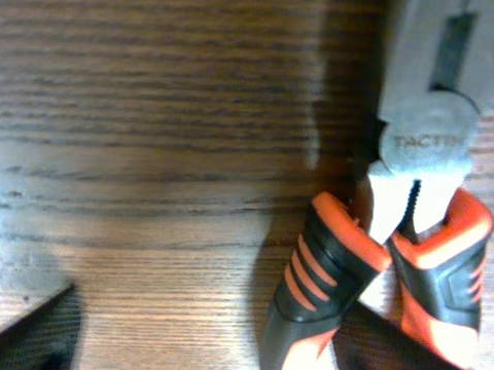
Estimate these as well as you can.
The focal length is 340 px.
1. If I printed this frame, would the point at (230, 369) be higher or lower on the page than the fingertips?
Lower
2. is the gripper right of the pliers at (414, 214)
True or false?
False
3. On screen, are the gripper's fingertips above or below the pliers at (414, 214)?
Below
